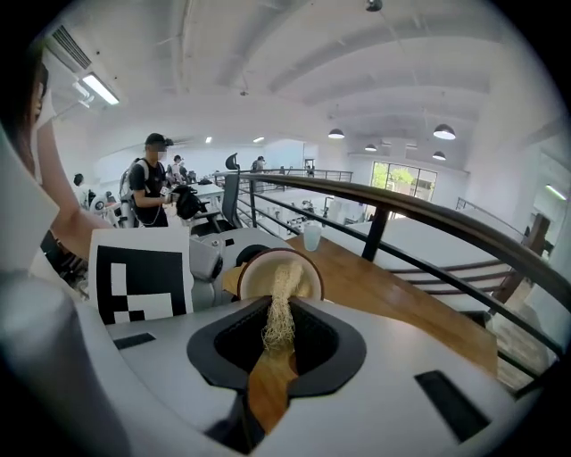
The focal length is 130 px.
Q1. What's the range from the camera to the scrubber at pixel <280, 303>? I need it in m.
A1. 0.098 metres

Q2. Determine the additional camera distance of the spot at <280, 311> over the spot at <195, 318>. I need it in m.
A2. 0.031 metres

Q3. What is the true 3D distance from the spot at <233, 211> to the scrubber at pixel <280, 303>? I need it in m.
A3. 1.410 metres

Q4. Say how far the spot at <280, 311> is from the spot at <206, 112>. I need it in m.
A4. 4.455 metres

